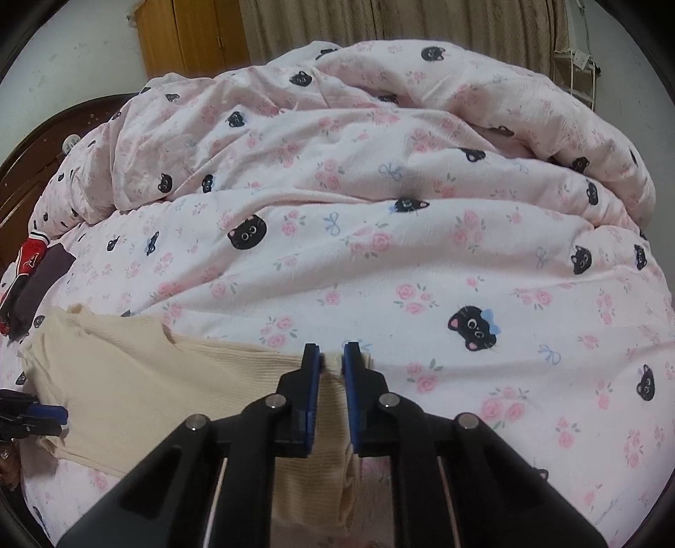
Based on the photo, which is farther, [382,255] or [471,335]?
[382,255]

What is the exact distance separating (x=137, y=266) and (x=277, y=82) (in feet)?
0.96

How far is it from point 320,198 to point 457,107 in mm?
169

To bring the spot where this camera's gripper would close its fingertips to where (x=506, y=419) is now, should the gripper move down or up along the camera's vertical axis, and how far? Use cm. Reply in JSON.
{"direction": "down", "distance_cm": 3.6}

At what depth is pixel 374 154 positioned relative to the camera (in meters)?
0.19

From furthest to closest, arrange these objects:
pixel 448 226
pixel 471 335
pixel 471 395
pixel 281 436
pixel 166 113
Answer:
pixel 166 113 → pixel 448 226 → pixel 471 335 → pixel 471 395 → pixel 281 436

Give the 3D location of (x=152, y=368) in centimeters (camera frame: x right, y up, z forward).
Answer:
(-12.6, -6.1, 14.4)

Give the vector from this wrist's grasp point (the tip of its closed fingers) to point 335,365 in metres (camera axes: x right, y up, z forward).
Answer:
(0.001, -0.007, 0.002)

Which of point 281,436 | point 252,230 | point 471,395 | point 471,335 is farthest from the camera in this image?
point 252,230

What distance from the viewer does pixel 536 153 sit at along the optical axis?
18.1cm

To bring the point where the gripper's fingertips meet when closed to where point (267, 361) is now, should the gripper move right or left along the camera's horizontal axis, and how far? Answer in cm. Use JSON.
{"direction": "left", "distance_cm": 3.7}

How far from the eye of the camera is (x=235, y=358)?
143mm

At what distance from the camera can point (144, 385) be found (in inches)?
5.38

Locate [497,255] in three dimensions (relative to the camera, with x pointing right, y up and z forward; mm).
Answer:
(119, 20, 157)

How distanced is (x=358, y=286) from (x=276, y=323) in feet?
0.20

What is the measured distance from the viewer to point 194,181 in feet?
0.95

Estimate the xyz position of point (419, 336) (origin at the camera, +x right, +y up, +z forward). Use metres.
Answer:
(0.051, -0.031, 0.142)

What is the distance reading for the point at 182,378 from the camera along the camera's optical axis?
138mm

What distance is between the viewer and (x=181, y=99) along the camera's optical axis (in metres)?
0.35

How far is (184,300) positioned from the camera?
0.586ft

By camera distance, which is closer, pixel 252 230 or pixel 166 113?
pixel 252 230

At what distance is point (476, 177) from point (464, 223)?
47 millimetres

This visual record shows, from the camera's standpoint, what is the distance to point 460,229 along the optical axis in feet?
0.52

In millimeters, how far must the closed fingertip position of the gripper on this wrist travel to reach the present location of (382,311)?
48

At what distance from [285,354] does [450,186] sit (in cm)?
16.5

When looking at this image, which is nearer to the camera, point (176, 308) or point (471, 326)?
point (471, 326)
